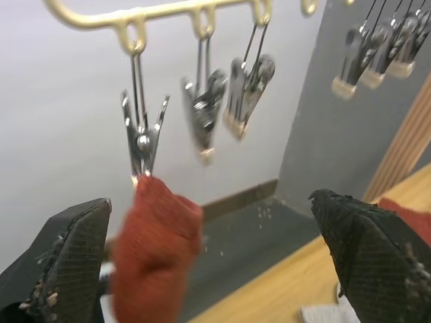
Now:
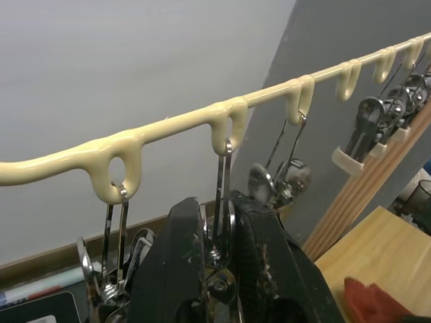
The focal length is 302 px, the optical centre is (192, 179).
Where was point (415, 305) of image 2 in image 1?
out of view
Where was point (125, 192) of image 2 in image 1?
moved
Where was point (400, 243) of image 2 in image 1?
out of view
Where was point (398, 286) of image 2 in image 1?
out of view
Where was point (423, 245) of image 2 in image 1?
out of view
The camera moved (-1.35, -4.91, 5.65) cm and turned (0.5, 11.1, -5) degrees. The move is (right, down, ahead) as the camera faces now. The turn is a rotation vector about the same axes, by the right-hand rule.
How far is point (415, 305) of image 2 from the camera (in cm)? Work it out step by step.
In image 1: out of view, so can't triangulate
Depth ≈ 37.6 cm
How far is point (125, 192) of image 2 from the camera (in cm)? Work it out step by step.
In image 1: it moved, so can't triangulate
Depth ≈ 9.4 cm
